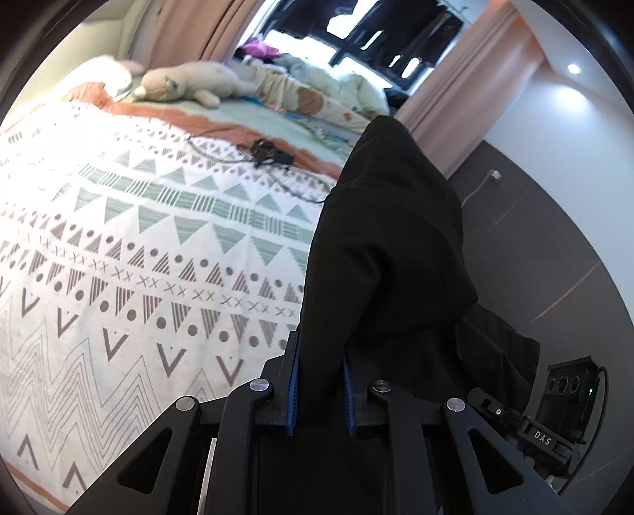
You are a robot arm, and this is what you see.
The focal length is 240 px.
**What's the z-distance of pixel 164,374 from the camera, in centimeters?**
I'd say 23.2 cm.

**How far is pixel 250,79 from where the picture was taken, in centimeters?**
Close to 105.7 cm.

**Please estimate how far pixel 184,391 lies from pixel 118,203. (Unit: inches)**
I get 14.5 in.

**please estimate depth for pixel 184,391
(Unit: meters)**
Around 0.234 m.

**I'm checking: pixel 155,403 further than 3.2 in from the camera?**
Yes

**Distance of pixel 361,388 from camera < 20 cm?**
Yes

